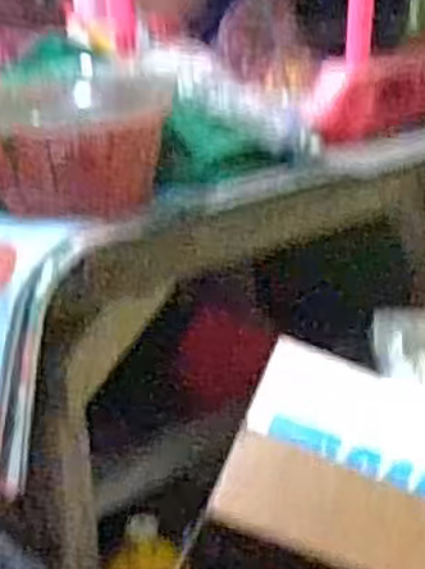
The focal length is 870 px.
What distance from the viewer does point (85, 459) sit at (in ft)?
2.909

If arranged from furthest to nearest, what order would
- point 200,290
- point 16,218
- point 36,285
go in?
point 200,290
point 16,218
point 36,285

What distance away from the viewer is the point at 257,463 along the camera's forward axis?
2.647 ft

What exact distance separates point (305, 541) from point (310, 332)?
0.355 m

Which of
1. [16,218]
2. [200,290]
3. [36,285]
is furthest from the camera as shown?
[200,290]

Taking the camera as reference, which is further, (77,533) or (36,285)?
(77,533)

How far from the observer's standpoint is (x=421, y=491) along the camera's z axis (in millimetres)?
798

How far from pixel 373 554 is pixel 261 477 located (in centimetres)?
12.7

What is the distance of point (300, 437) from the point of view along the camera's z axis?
81.8 centimetres

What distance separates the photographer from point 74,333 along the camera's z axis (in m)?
0.831

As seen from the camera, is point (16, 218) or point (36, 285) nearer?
point (36, 285)

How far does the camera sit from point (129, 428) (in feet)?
3.223

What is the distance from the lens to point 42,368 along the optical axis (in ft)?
2.636

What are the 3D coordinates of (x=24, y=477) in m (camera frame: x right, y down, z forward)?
(-0.173, 0.179, 0.815)

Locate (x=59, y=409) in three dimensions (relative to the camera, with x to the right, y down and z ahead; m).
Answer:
(-0.144, 0.120, 0.841)

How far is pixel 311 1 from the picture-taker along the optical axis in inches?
45.69

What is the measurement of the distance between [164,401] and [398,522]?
32.2cm

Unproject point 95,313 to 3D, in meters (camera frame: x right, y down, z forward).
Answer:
(-0.110, 0.029, 0.847)

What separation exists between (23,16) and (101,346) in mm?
643

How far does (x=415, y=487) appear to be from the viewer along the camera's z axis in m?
0.799

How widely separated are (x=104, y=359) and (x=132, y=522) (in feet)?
0.759

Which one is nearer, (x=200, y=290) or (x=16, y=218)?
(x=16, y=218)

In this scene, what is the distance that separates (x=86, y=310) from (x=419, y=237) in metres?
0.548
